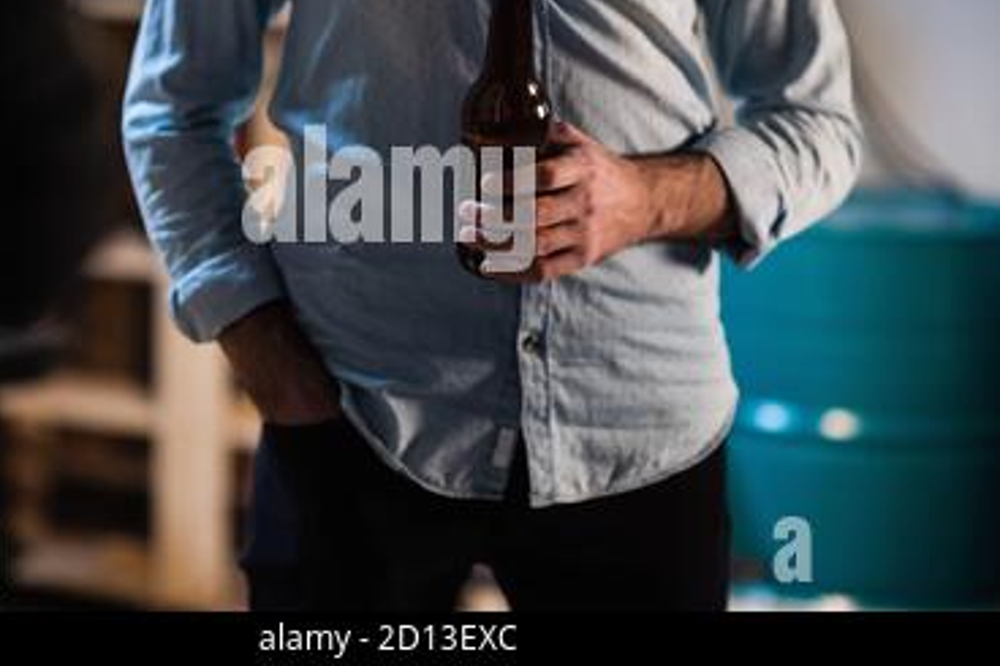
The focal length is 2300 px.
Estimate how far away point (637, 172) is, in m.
1.659
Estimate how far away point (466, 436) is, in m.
1.715
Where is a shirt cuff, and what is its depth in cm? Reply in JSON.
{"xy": [748, 191], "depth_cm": 171.0}
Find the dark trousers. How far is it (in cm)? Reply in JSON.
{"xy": [441, 542], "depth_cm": 171.7}
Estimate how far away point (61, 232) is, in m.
1.331
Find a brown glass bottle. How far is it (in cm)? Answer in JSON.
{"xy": [506, 80], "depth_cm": 162.0}
